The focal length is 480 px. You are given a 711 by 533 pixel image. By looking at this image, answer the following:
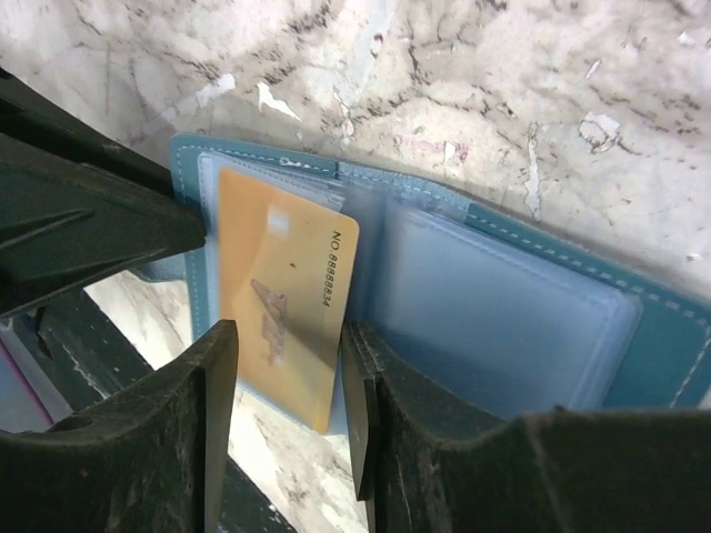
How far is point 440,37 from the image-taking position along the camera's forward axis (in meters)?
0.123

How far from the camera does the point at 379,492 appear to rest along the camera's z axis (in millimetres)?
79

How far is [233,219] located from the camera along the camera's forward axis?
0.505 ft

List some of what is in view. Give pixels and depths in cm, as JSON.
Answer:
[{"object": "card holder", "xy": [504, 322], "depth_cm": 12.5}, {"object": "orange credit card", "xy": [282, 279], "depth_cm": 15.3}]

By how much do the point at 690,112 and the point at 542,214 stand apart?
3.5 centimetres

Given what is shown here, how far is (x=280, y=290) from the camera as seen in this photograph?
155mm

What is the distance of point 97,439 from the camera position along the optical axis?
0.191ft

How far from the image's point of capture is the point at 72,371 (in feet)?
1.072

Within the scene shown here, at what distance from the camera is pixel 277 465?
0.728ft

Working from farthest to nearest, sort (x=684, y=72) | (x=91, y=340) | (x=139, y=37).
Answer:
(x=91, y=340) → (x=139, y=37) → (x=684, y=72)

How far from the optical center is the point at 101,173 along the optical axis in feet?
0.469

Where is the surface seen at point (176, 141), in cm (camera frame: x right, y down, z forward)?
(-5.8, -4.0, 15.1)

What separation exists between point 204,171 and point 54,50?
0.471 feet

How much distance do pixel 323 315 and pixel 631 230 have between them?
0.084 metres

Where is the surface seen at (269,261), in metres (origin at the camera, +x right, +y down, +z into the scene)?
(-0.028, -0.002, 0.153)

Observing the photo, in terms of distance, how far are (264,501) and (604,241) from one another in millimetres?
202

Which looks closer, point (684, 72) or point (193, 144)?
point (684, 72)
